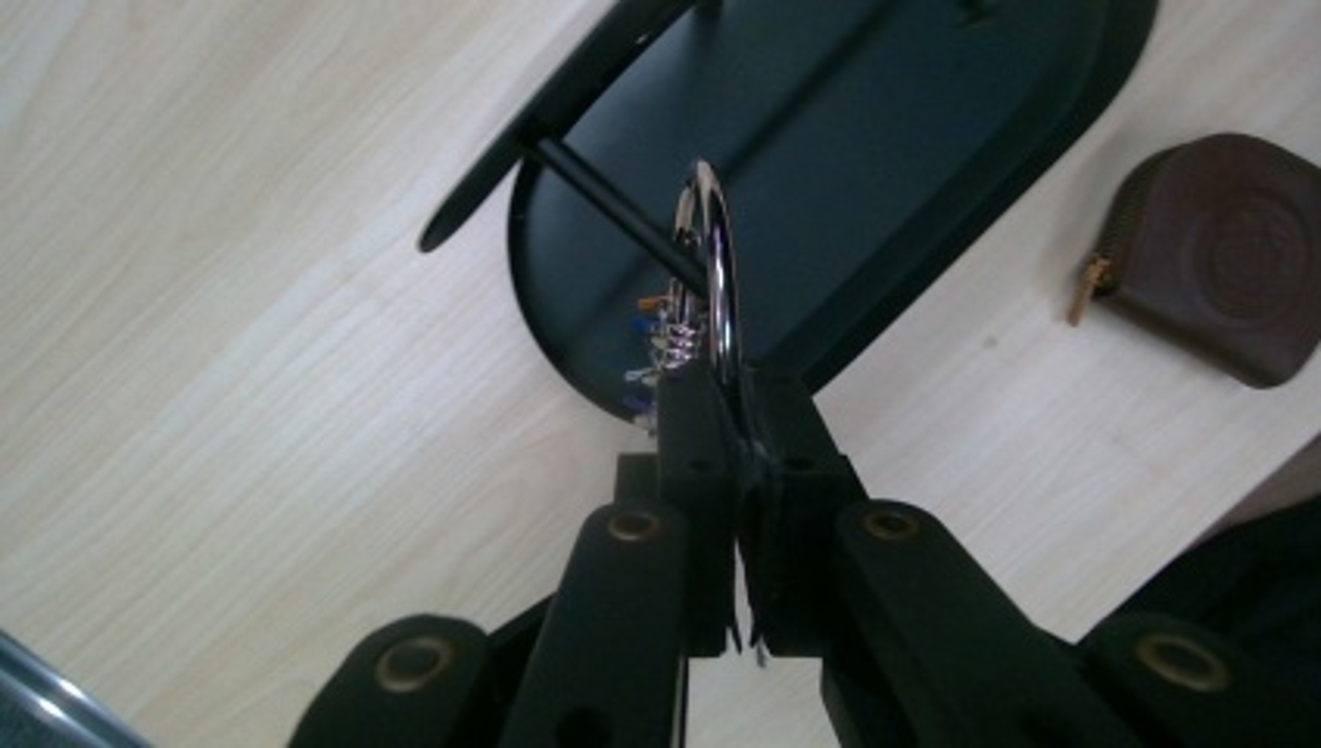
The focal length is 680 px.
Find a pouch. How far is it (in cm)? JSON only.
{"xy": [1216, 254], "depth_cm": 28.1}
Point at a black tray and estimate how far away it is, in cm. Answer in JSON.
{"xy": [939, 141], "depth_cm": 28.9}
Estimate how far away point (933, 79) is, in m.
0.28
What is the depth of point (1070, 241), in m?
0.30
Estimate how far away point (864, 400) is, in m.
0.31
